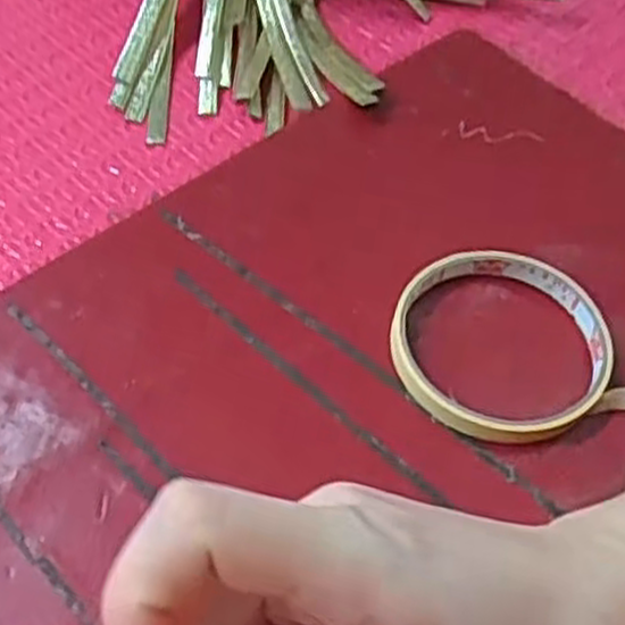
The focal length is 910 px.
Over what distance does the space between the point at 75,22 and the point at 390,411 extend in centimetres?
30.0

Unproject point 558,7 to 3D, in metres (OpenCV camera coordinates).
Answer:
(0.132, -0.164, 0.526)

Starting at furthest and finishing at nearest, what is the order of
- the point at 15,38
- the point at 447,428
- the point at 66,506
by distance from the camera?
1. the point at 15,38
2. the point at 447,428
3. the point at 66,506

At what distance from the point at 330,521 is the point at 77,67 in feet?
1.237

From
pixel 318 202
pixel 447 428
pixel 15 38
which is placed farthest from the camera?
pixel 15 38

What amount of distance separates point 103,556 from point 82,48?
301 millimetres

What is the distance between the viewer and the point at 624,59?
517 mm

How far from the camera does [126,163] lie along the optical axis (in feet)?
1.453

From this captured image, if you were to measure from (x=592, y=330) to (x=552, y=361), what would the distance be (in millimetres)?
21

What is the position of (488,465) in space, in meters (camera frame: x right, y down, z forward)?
(0.064, 0.056, 0.334)

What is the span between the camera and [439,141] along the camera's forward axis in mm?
444

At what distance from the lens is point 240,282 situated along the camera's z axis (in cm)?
37.7

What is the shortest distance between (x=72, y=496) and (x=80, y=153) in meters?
0.196

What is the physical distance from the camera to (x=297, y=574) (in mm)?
160

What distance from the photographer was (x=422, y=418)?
1.131 feet

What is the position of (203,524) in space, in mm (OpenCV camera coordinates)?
(-19, 37, 156)

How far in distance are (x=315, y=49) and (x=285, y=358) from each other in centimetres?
21.0

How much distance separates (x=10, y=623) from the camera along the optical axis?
28.0 centimetres

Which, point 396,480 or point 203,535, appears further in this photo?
point 396,480

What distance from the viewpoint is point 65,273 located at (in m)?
0.368

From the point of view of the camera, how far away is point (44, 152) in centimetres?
44.2

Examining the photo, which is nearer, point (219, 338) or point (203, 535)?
point (203, 535)

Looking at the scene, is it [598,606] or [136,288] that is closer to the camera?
[598,606]
